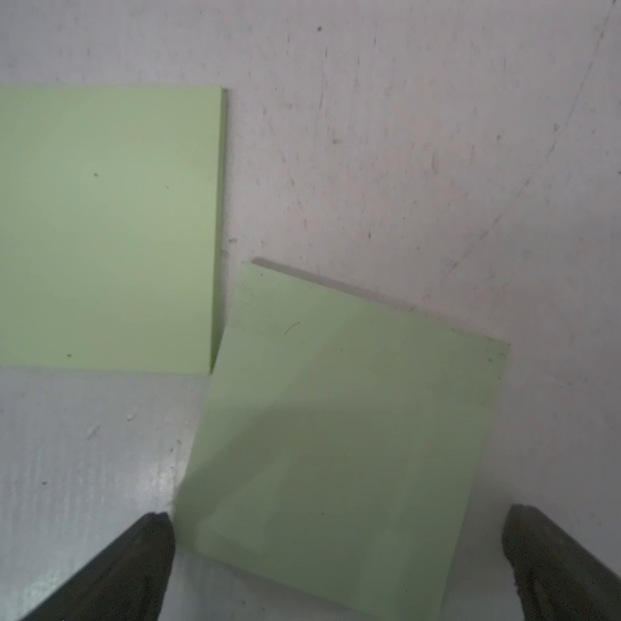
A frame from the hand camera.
What would it take, sideways and vertically, for the arm to point at the square note at (87, 229)?
(A) right 0.069 metres / down 0.065 metres
(B) left 0.069 metres / down 0.065 metres
(C) left 0.069 metres / up 0.065 metres
(D) right 0.069 metres / up 0.065 metres
Answer:
C
How far left or right of the fingertips is the turned note at (337, 445)?
Answer:
Right 0.004 metres.
how far do the fingers have to go forward to get to the turned note at (337, 445)
Answer:
0.010 metres.
Approach-axis distance from fingertips to the square note at (87, 229), please.
(A) 0.081 metres
(B) 0.039 metres
Answer:
B
